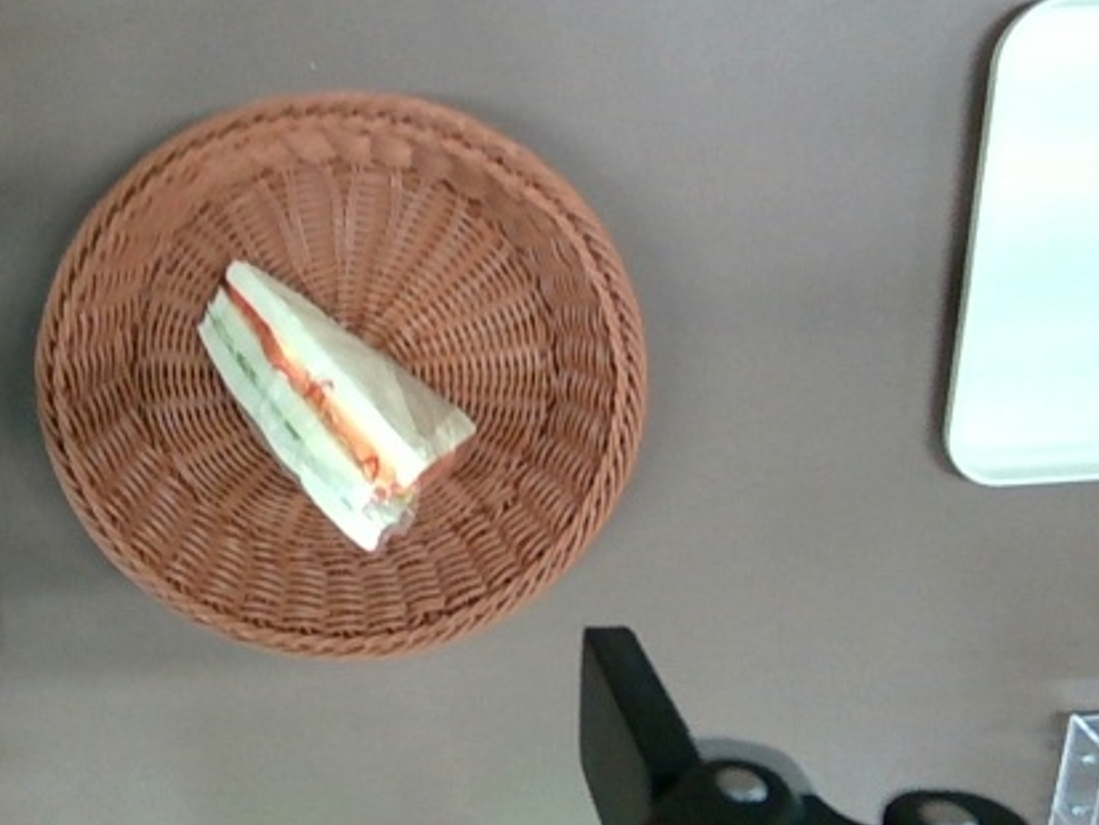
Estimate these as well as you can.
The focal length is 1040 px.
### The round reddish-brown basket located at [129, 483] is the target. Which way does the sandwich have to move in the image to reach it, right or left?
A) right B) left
B)

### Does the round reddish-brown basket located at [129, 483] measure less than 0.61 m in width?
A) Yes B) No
A)

